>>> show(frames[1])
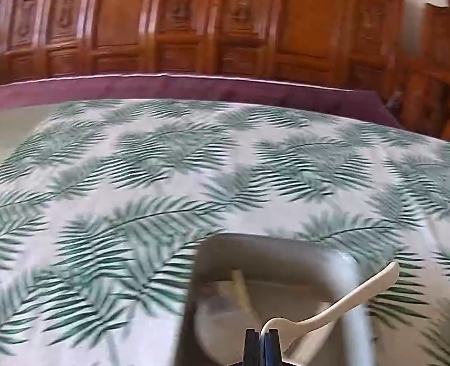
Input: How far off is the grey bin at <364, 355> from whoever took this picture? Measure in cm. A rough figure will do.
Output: 18 centimeters
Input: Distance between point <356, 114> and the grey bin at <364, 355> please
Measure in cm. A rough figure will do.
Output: 93 centimeters
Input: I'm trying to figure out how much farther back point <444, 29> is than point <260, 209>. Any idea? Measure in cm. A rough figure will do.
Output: 71 centimeters
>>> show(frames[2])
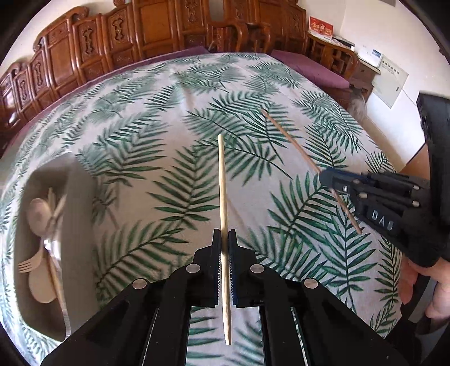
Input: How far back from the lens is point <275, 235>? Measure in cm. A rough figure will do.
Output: 16 centimeters
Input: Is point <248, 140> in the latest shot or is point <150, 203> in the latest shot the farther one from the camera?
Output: Point <248, 140> in the latest shot
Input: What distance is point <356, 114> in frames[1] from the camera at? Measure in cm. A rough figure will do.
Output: 99 centimeters
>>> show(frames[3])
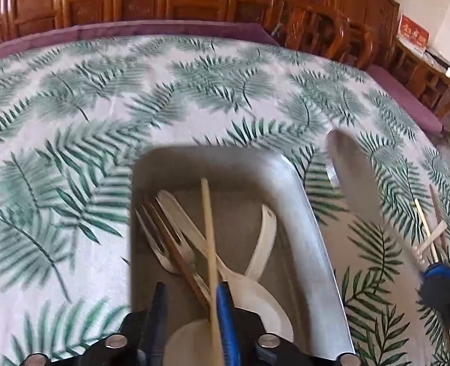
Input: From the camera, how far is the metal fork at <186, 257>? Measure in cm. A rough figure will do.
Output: 19 centimeters
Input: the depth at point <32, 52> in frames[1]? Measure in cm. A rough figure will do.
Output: 123 centimeters
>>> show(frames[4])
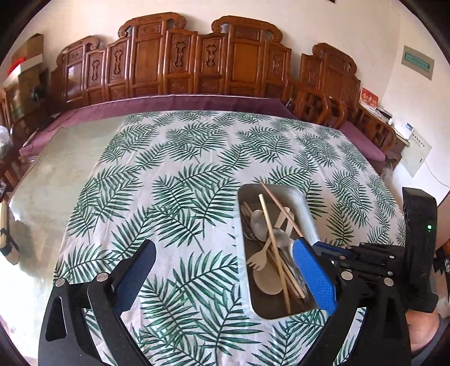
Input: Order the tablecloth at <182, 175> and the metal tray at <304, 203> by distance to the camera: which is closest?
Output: The metal tray
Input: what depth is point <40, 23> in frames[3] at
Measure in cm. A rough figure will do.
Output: 81 centimeters
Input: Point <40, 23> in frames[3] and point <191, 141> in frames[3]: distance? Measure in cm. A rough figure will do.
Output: 113 centimeters
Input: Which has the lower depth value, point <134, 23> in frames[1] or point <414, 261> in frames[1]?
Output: Point <414, 261> in frames[1]
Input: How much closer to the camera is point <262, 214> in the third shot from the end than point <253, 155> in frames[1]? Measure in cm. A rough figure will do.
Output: 31 centimeters
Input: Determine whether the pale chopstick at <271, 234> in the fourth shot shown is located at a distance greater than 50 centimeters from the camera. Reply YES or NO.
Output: NO
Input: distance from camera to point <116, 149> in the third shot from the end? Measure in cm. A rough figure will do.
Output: 21 centimeters
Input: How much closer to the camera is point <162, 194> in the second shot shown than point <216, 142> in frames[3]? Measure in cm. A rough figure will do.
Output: 11 centimeters
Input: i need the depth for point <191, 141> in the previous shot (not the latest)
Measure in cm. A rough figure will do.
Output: 28 centimeters
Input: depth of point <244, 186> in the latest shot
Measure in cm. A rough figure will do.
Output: 28 centimeters
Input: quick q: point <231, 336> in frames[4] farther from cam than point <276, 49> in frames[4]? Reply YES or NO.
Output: NO
